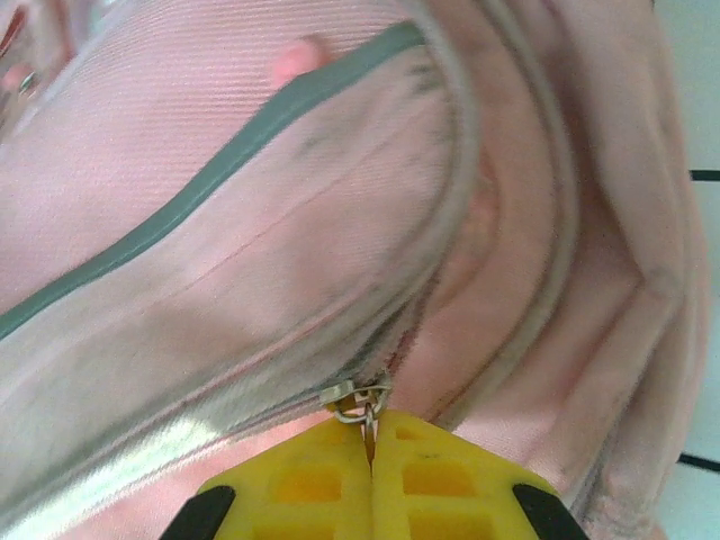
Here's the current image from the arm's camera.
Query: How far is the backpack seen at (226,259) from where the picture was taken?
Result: 10.6 centimetres
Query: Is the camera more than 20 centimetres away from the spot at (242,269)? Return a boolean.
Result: false
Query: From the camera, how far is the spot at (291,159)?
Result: 10.6 centimetres
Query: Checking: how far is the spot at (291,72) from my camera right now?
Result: 11.0 centimetres
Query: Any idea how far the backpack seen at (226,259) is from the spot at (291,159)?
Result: 2.9 centimetres
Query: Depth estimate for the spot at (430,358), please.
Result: 11.3 centimetres
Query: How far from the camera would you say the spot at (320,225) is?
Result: 10.0 centimetres
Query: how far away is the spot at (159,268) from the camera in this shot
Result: 11.4 centimetres
